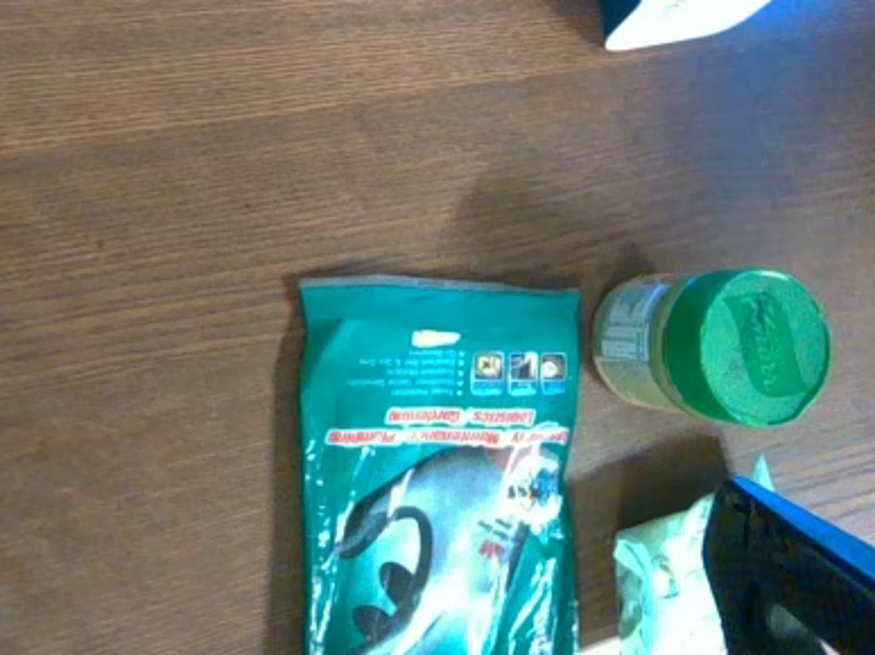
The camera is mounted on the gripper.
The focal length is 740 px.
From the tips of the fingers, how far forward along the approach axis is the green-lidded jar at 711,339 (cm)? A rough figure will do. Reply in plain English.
Moving straight along its axis, the tool tip reaches the level of the green-lidded jar at 711,339 after 19 cm.
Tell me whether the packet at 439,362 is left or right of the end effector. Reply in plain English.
In the photo, the packet at 439,362 is found to the right of the gripper.
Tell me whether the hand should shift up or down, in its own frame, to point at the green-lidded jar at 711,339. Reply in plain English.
For pointing at the green-lidded jar at 711,339, the required vertical shift in the end effector's frame is down.
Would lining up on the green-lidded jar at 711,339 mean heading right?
Yep.
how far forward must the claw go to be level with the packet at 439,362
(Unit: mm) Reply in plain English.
Moving straight along its axis, the tool tip reaches the level of the packet at 439,362 after 215 mm.
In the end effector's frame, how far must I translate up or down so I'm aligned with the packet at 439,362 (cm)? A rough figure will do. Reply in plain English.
The TCP, moving up or down in the tool frame to center on the packet at 439,362, needs to go 12 cm down.
